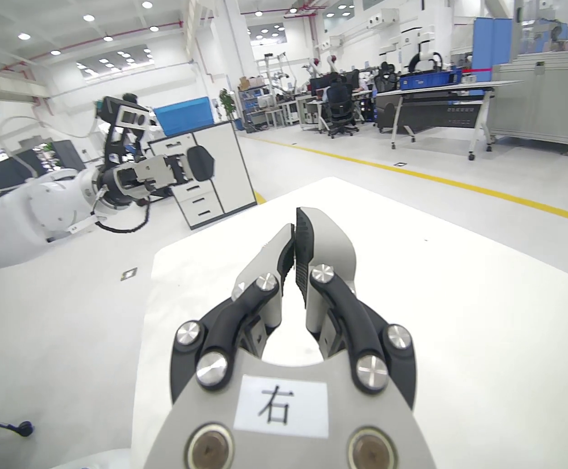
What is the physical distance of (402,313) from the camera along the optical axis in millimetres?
286

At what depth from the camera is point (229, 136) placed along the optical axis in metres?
2.047

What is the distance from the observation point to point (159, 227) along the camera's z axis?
2.625 meters

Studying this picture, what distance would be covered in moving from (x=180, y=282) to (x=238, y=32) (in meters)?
6.050

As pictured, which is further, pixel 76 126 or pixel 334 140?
pixel 76 126

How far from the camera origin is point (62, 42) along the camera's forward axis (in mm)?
3861

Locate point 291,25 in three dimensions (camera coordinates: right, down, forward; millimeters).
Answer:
(212, -5749, 5320)

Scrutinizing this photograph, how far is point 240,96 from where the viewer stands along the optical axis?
205.56 inches

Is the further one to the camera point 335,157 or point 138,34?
point 138,34

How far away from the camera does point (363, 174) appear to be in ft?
7.485

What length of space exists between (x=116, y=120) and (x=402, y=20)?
872.1cm

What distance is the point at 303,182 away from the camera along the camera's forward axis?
255.0cm

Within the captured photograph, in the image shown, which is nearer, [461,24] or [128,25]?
[128,25]

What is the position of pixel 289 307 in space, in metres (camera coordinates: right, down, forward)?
(0.010, 0.114, 0.347)

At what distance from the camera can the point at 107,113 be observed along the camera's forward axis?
0.268 meters

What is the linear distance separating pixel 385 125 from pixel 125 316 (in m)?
3.907

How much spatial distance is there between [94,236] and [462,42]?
426.26 inches

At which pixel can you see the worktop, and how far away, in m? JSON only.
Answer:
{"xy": [445, 288], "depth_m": 0.293}
